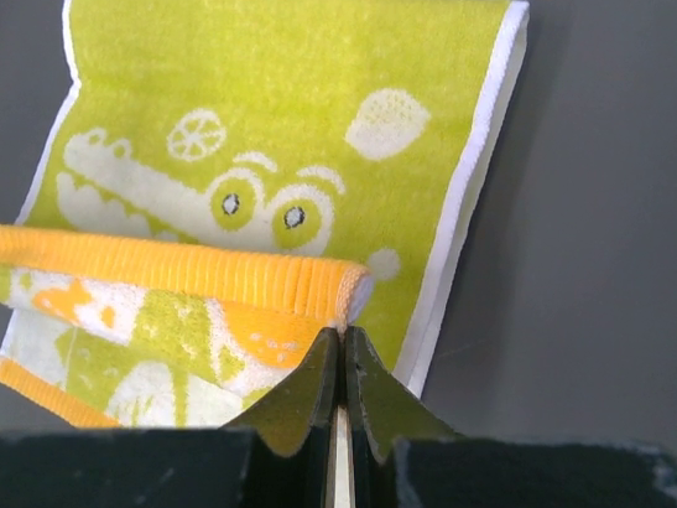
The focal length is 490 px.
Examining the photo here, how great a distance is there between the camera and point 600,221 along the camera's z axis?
0.568ft

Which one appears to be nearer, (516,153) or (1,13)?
(516,153)

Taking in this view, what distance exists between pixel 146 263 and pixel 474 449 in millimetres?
166

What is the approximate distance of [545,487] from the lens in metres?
0.030

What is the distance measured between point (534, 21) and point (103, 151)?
216mm

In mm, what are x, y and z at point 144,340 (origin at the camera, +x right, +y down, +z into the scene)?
(-72, 32, 182)

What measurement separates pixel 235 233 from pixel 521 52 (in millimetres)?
135

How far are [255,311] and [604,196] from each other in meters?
0.132

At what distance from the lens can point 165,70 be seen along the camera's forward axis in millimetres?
243

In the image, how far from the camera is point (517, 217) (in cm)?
18.5

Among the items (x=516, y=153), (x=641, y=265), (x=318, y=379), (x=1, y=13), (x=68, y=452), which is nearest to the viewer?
(x=68, y=452)

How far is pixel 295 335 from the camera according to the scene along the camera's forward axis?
15.3 cm

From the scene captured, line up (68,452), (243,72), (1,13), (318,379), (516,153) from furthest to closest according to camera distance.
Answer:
1. (1,13)
2. (243,72)
3. (516,153)
4. (318,379)
5. (68,452)

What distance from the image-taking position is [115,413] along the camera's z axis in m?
0.243

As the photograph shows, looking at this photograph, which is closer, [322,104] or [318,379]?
[318,379]

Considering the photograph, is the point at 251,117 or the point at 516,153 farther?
the point at 251,117

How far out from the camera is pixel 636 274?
0.545 feet

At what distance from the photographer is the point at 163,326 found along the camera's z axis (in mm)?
174

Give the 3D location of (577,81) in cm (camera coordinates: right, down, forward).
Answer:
(9.1, -6.6, 18.4)

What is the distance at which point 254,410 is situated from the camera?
0.084 metres

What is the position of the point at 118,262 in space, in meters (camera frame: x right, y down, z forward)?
(-0.082, 0.003, 0.183)

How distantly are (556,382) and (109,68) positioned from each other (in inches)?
10.24

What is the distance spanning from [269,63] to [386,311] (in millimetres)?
120
